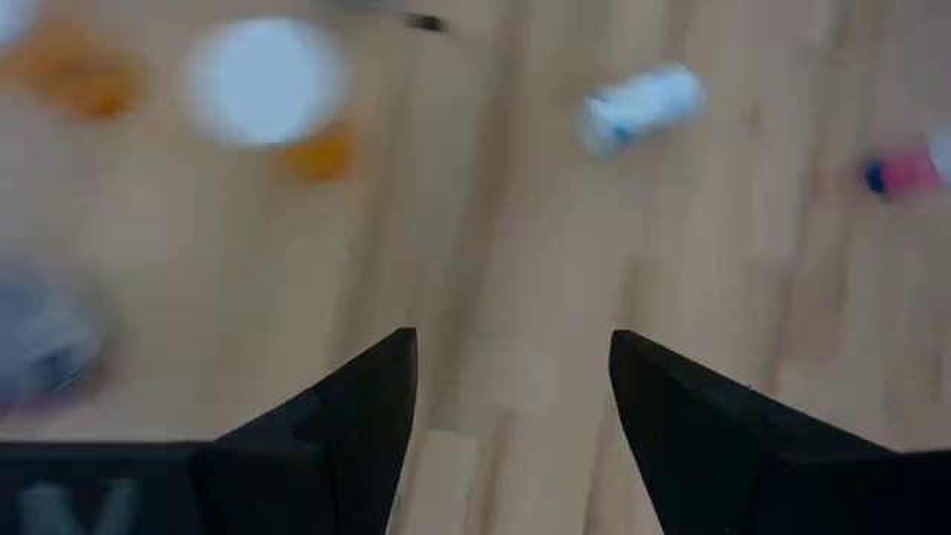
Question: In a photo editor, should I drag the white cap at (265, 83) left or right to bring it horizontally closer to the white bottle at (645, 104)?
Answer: right

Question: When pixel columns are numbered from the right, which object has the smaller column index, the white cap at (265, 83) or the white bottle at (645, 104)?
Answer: the white bottle

